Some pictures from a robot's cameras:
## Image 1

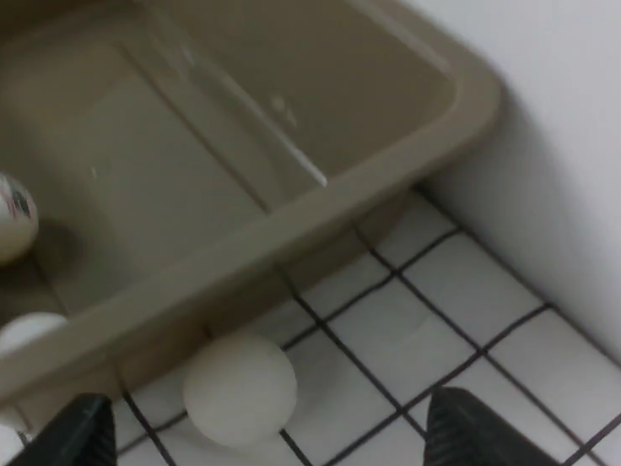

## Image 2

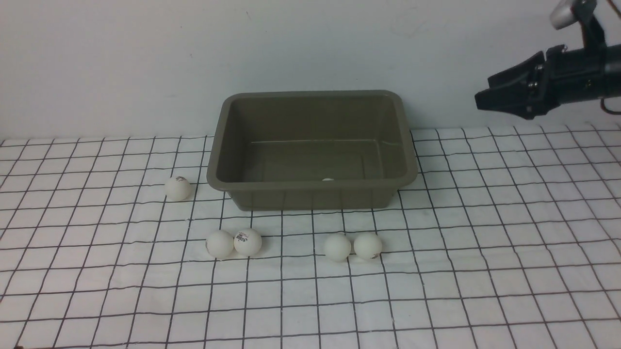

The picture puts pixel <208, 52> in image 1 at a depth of 418 millimeters.
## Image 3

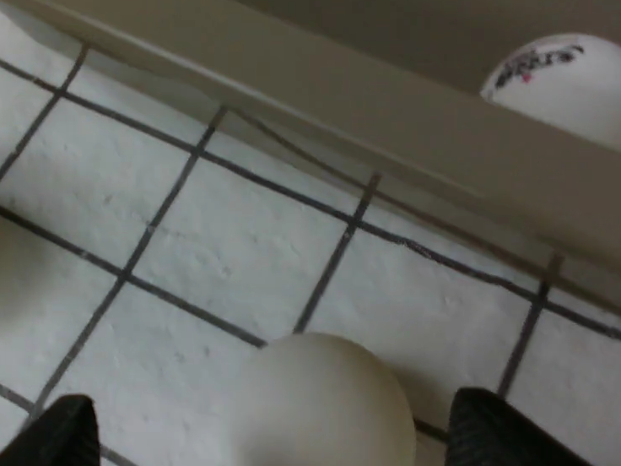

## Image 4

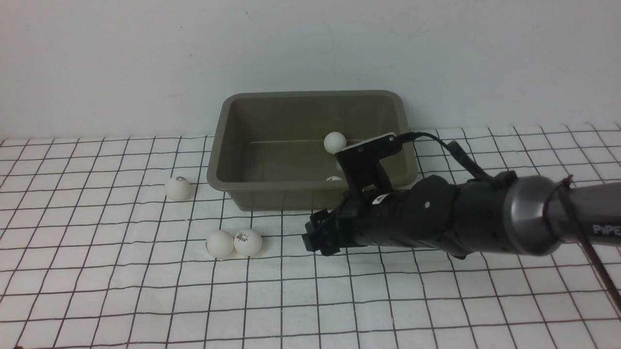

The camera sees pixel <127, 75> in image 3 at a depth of 207 millimeters.
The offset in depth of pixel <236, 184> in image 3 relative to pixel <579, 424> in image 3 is 32 millimeters.
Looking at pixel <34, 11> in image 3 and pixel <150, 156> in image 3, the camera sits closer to pixel <34, 11> in image 3.
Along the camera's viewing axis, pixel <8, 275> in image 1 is 331 millimeters out.
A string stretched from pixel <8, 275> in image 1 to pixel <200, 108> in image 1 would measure 132 millimeters.
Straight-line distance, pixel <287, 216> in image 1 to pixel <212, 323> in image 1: 67 millimeters.
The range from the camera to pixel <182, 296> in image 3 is 197 millimeters.
